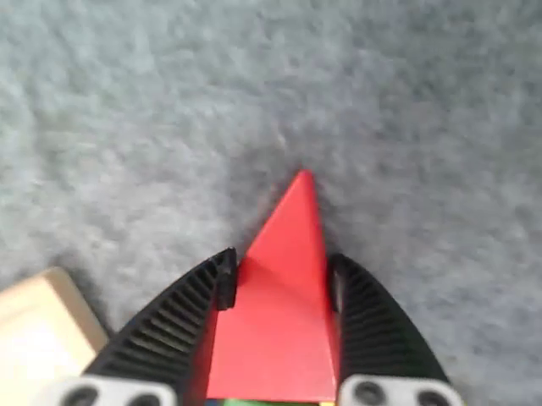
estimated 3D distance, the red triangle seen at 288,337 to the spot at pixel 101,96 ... 92 millimeters
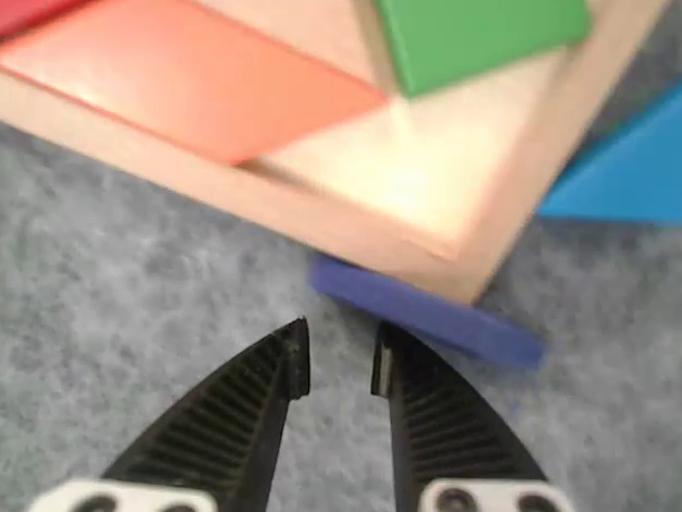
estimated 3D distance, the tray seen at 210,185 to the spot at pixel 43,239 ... 46 millimeters
